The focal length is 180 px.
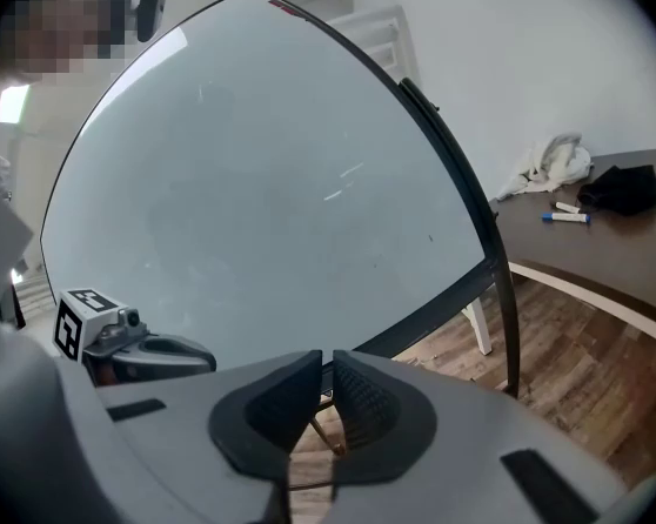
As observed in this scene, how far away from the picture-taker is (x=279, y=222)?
236 mm

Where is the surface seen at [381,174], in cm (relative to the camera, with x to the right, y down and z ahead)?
(7.4, -12.2, 22.7)

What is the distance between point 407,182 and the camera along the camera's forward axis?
0.749 ft

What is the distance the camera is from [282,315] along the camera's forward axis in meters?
0.251

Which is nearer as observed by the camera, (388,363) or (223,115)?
(388,363)

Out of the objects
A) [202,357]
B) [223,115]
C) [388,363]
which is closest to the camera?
[388,363]

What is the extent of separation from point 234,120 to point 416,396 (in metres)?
0.358

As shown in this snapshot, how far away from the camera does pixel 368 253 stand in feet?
0.789

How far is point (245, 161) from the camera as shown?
224 millimetres

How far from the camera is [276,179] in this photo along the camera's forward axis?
0.749 ft

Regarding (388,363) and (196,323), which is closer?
(388,363)

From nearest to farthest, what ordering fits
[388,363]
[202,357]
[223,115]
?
[388,363] → [202,357] → [223,115]

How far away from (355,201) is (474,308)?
874 mm

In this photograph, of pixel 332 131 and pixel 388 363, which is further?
pixel 332 131

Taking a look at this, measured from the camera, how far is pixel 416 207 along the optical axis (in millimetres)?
232

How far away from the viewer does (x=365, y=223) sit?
0.775ft

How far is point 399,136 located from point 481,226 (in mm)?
189

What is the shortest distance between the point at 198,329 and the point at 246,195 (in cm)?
23.6

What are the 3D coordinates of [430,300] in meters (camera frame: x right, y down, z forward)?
(0.158, 0.058, 0.247)

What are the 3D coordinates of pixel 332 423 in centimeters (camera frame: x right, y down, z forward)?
(2.6, 110.8, 95.9)

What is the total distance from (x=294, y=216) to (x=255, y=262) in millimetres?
85

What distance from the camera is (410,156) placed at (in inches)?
8.76
